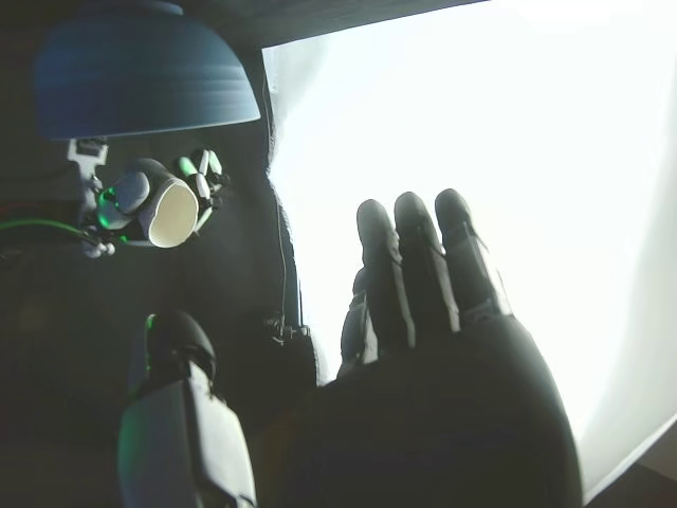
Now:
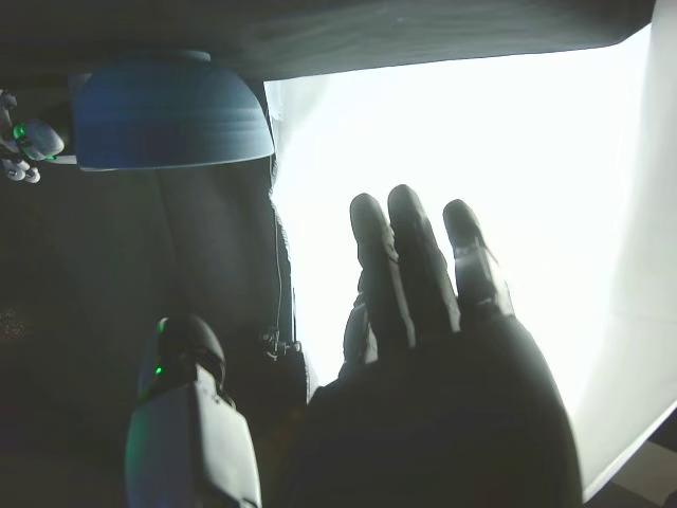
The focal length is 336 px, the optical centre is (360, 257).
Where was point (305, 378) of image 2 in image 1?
[314, 362]
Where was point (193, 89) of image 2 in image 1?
[163, 44]
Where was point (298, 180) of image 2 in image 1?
[297, 156]
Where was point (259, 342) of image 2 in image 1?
[265, 327]
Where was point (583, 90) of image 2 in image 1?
[610, 31]
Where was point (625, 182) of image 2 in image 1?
[659, 137]
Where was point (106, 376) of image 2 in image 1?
[113, 365]
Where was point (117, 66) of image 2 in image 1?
[79, 22]
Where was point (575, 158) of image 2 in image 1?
[601, 112]
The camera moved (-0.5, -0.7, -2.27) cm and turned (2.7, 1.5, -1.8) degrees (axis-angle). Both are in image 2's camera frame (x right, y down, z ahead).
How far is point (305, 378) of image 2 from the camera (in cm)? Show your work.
In image 1: (314, 362)
Lens distortion: small
With the camera's turn undone = (314, 362) rotated by (-2.7, -1.5, 1.8) degrees = (301, 378)
Disparity in x = 301 - 305 = -4 px, too small to triangulate
Depth ≈ 66.2 cm
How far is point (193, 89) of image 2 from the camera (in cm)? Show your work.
In image 1: (163, 44)
Lens distortion: too large to triangulate
Depth ≈ 19.4 cm
